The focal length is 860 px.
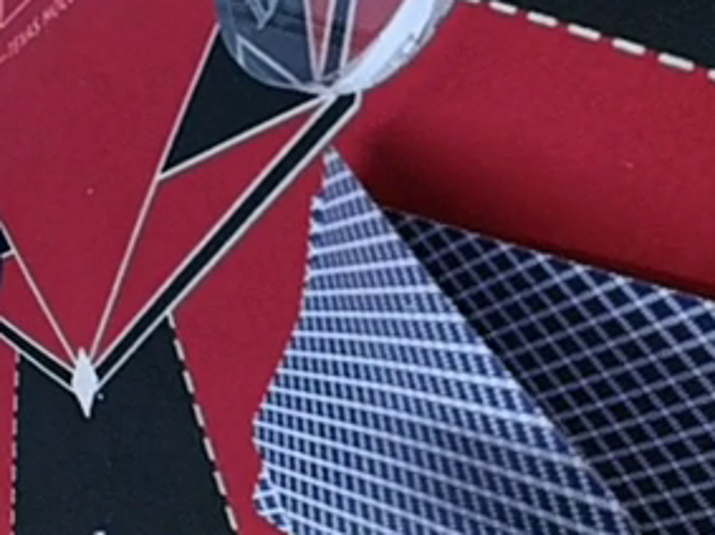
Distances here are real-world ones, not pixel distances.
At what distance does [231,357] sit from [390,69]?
67mm

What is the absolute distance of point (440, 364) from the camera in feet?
0.370

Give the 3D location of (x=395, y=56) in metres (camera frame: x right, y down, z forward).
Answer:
(0.006, -0.034, 0.135)

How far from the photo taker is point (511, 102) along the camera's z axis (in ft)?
0.403

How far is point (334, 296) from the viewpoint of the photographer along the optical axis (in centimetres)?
13.9

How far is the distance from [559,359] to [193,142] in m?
0.100

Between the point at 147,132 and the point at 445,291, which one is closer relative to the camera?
the point at 445,291

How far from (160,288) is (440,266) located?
0.083 m

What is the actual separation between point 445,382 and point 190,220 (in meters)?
0.086

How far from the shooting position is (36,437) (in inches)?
9.22

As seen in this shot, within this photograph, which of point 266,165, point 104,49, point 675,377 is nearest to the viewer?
point 675,377

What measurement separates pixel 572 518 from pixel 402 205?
6.2cm

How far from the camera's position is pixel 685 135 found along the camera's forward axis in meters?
0.103

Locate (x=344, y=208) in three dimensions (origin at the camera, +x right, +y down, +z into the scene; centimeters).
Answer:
(-0.2, -1.0, 13.7)

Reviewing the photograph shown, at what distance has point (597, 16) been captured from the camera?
0.367ft

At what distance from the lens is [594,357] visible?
10.9cm

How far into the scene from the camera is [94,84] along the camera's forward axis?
0.704ft

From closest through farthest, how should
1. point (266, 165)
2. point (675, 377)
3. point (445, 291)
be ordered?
point (675, 377) → point (445, 291) → point (266, 165)

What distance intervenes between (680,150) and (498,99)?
0.031 metres

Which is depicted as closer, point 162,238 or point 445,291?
point 445,291

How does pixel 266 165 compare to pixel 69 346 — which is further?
pixel 69 346

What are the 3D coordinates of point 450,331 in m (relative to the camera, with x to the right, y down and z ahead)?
(0.012, 0.008, 0.111)

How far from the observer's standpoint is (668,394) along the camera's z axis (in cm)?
10.1
